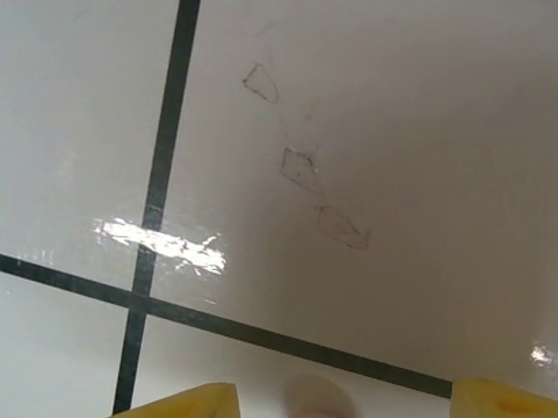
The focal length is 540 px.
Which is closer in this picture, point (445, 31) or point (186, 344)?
point (445, 31)

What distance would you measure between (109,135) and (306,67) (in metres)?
0.041

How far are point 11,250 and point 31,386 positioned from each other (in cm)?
3.2

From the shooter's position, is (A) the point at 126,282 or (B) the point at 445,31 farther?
(A) the point at 126,282

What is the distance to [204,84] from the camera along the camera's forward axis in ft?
0.334

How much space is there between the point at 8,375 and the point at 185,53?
84mm

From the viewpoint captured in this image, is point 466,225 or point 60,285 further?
point 60,285

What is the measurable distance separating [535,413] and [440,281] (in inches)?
1.32

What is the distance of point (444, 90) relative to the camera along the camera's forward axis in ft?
0.306

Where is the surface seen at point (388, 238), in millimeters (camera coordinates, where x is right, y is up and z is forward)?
(21, -6, 102)

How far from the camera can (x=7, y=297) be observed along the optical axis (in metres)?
0.122

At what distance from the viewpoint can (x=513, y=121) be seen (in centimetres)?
9.2

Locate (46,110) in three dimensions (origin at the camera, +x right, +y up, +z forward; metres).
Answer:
(-0.045, 0.019, 0.109)

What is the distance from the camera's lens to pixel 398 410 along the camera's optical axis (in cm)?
11.0

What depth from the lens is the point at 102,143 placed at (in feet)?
0.356

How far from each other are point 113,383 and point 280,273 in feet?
0.154

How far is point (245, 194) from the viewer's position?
0.105m

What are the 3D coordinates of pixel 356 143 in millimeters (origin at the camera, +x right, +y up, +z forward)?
(14, 12, 99)

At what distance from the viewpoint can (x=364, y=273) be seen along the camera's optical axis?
10.4 centimetres

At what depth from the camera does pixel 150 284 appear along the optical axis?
114mm

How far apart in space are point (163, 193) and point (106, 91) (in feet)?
0.072
